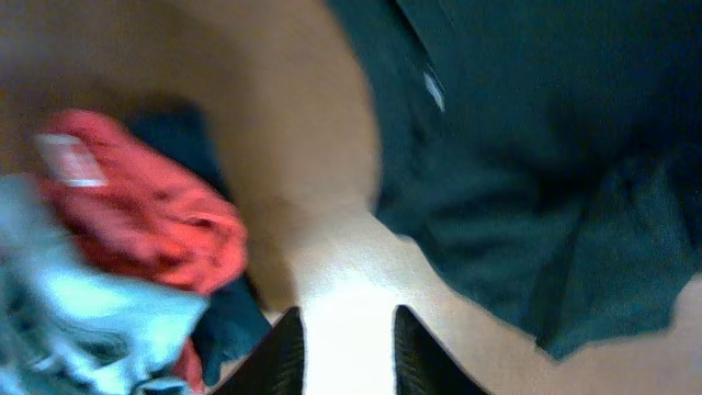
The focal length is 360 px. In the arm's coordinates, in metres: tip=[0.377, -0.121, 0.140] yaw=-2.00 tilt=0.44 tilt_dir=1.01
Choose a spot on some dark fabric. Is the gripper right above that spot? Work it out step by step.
Dark fabric: at (538, 92)
Where the gripper would land: (451, 168)
Error right in the picture ≈ 0.039 m
Error up in the picture ≈ 0.047 m
Picture right, in the arm's axes = (cos(yaw), sin(yaw)) = (cos(-2.00), sin(-2.00)) = (-0.416, -0.909)
Picture up, in the arm's axes = (-sin(yaw), cos(yaw)) = (0.909, -0.416)
Move = error right × picture right + error up × picture up = 0.039 × (-0.416, -0.909) + 0.047 × (0.909, -0.416) = (0.026, -0.055) m
New position = tip + move = (0.377, -0.121) + (0.026, -0.055) = (0.403, -0.176) m
Length of the move = √(0.026² + (-0.055)²) = 0.061 m
Lined up (within 0.02 m)? 0.061 ≥ 0.02, so no
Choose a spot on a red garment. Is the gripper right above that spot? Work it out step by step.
Red garment: at (159, 229)
Where the gripper would land: (451, 168)
Error right in the picture ≈ -0.187 m
Error up in the picture ≈ -0.053 m
Picture right, in the arm's axes = (cos(yaw), sin(yaw)) = (cos(-2.00), sin(-2.00)) = (-0.416, -0.909)
Picture up, in the arm's axes = (-sin(yaw), cos(yaw)) = (0.909, -0.416)
Move = error right × picture right + error up × picture up = -0.187 × (-0.416, -0.909) + (-0.053) × (0.909, -0.416) = (0.030, 0.192) m
New position = tip + move = (0.377, -0.121) + (0.030, 0.192) = (0.407, 0.071) m
Length of the move = √(0.030² + 0.192²) = 0.194 m
Lined up (within 0.02 m)? 0.194 ≥ 0.02, so no
